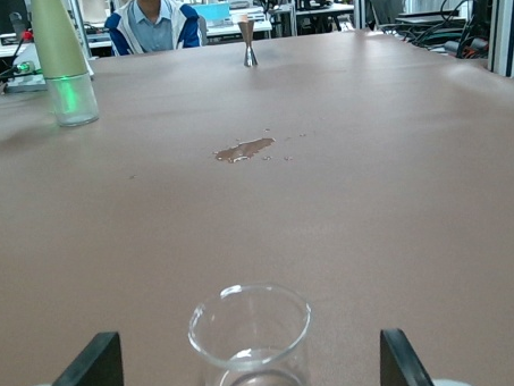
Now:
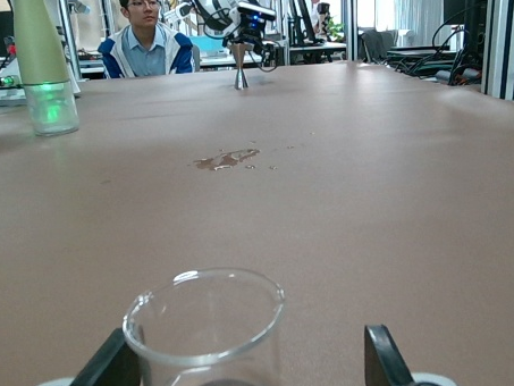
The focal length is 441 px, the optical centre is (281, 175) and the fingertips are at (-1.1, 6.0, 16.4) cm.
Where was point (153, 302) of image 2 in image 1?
[206, 312]
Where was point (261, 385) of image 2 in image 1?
[292, 373]
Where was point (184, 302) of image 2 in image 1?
[229, 311]
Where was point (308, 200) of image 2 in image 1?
[322, 193]
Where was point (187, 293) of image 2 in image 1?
[232, 303]
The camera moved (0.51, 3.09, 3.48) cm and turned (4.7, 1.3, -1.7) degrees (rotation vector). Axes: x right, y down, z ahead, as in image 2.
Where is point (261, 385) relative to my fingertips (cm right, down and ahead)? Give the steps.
Match in image 1: (292, 373)
Lens distortion: small
With the camera's turn undone = (292, 373) rotated by (-4.7, -1.3, 1.7) degrees = (276, 418)
Parallax in y = 418 − 385 = 33 px
Pixels from centre = 418 − 175 = 243 px
Depth = (focal length × move down − pixels from centre × move ahead) / parallax = (441 × 3.09 − 243 × 3.48) / 33 = (1362.69 − 845.64) / 33 = 517.05 / 33 = 15.7 cm
Right of the camera = (x − centre x) × depth / focal length = (261 − 281) × 15.7 / 441 = -0.7 cm
Down from the camera = (y − centre y) × depth / focal length = (385 − 175) × 15.7 / 441 = 7.5 cm
From the fingertips = (right, down, depth) − fingertips = (-0.7, 7.5, 15.7) − (-1.1, 6.0, 16.4) = (0.4, 1.5, -0.7) cm
Between the fingers? maybe
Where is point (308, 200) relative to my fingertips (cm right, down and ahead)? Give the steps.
Match in image 1: (322, 193)
Lens distortion: small
With the camera's turn undone = (322, 193) rotated by (-4.7, -1.3, 1.7) degrees = (311, 230)
Parallax in y = 230 − 200 = 30 px
Pixels from centre = 230 − 175 = 55 px
Depth = (focal length × move down − pixels from centre × move ahead) / parallax = (441 × 3.09 − 55 × 3.48) / 30 = (1362.69 − 191.4) / 30 = 1171.29 / 30 = 39.0 cm
Right of the camera = (x − centre x) × depth / focal length = (308 − 281) × 39.0 / 441 = 2.4 cm
Down from the camera = (y − centre y) × depth / focal length = (200 − 175) × 39.0 / 441 = 2.2 cm
From the fingertips = (right, down, depth) − fingertips = (2.4, 2.2, 39.0) − (-1.1, 6.0, 16.4) = (3.5, -3.8, 22.6) cm
Between the fingers? no
